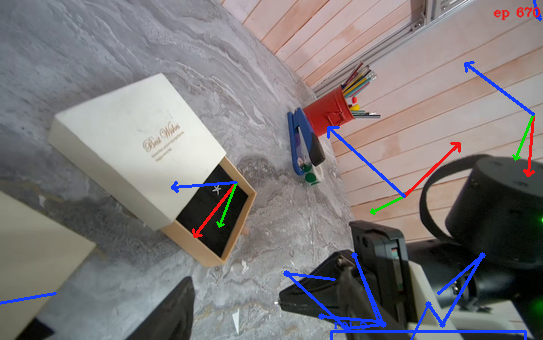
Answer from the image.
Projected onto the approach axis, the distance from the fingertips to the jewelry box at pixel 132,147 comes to 6.7 centimeters.
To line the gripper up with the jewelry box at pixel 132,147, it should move 9.6 centimeters to the left and 4.2 centimeters up.
